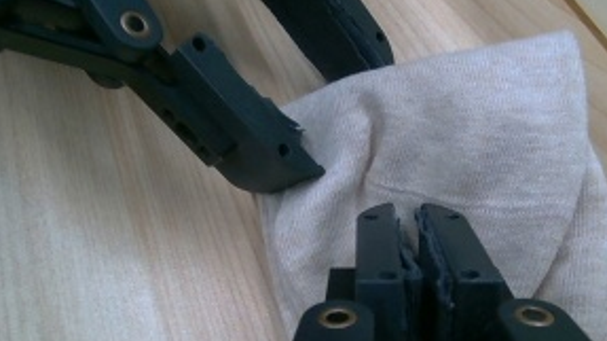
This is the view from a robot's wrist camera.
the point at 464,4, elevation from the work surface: 0.00 metres
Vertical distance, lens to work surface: 0.11 metres
